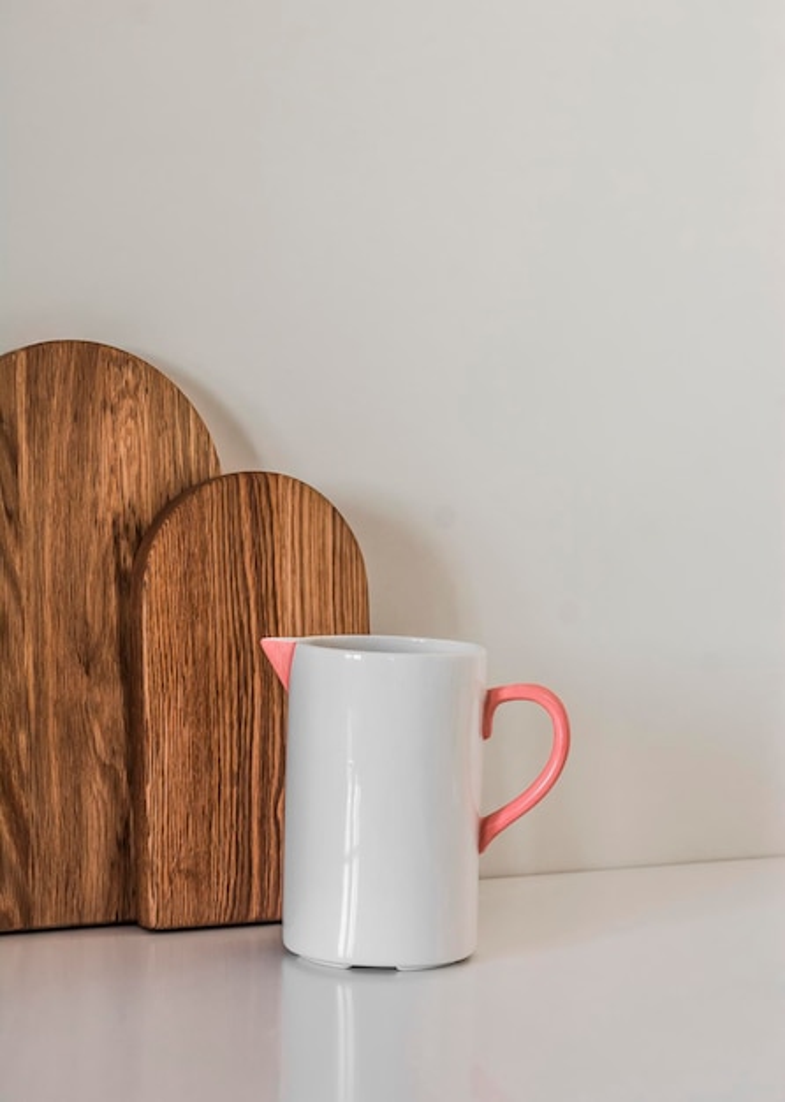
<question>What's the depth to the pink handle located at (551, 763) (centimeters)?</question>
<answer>Maybe 129 centimeters.</answer>
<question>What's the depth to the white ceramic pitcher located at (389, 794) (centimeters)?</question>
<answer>Maybe 123 centimeters.</answer>
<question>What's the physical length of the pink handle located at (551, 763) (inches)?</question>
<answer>4 inches or so.</answer>
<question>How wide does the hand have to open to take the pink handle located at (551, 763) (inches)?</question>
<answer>2 inches</answer>
